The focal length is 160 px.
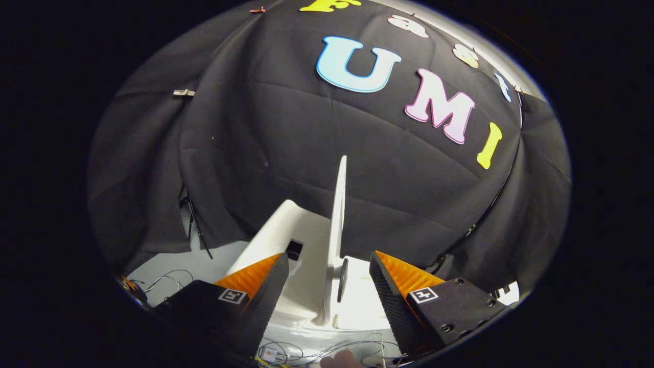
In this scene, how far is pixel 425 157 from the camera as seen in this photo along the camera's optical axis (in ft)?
2.140

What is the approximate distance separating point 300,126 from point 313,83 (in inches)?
8.62

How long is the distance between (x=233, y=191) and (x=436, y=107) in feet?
3.708

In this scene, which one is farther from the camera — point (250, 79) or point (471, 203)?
point (471, 203)

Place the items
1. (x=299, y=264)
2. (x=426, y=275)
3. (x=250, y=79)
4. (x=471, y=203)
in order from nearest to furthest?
(x=426, y=275) < (x=299, y=264) < (x=250, y=79) < (x=471, y=203)

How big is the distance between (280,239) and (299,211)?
16.7cm

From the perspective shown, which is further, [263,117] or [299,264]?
[263,117]

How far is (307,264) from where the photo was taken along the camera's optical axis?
1.098 ft

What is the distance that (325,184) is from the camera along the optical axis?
738 millimetres

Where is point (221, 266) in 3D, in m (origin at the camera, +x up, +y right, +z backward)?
(-0.832, -0.997, -1.053)

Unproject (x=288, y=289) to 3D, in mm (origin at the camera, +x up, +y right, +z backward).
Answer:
(-232, -84, -254)

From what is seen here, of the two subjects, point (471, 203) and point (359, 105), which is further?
point (471, 203)

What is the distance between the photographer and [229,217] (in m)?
0.921

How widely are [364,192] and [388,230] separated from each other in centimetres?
32.5

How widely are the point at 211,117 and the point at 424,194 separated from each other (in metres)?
1.177

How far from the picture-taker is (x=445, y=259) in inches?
40.82

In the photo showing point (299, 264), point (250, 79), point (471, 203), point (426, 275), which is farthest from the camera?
point (471, 203)

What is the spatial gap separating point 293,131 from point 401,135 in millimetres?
449

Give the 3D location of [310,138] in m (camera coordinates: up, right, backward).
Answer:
(0.221, -0.084, -0.640)

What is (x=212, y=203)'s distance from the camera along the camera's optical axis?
85.7 centimetres

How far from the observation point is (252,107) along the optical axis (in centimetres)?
57.1

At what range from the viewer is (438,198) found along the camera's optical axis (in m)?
0.750

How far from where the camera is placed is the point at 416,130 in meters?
0.596
